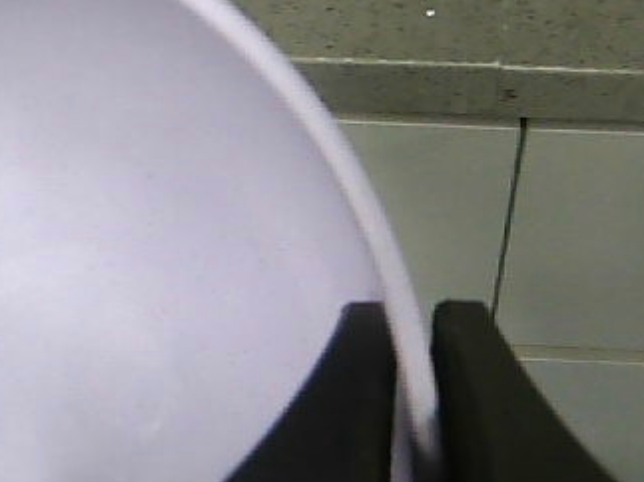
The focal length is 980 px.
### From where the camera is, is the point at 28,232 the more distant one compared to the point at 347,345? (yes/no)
Yes.

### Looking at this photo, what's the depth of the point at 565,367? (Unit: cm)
67.2

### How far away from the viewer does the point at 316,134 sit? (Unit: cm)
12.7

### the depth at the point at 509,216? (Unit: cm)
55.0

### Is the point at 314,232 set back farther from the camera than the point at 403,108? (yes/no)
No.

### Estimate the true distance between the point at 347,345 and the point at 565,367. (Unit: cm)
59.5

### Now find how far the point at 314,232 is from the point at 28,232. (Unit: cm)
5.3

